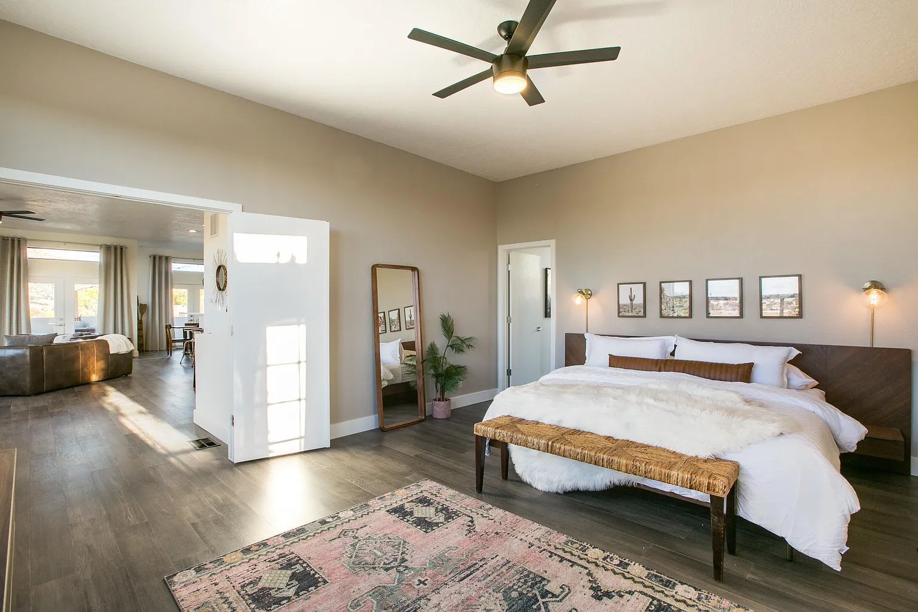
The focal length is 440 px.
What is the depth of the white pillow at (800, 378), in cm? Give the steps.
Edges: (786, 363), (817, 385)
Physical span ≈ 30.9 cm
Span in pixels = √((817 − 786)² + (385 − 363)²) = 38 px
Depth = focal length × physical span / span in pixels = 440 × 30.9 / 38 = 357.8 cm
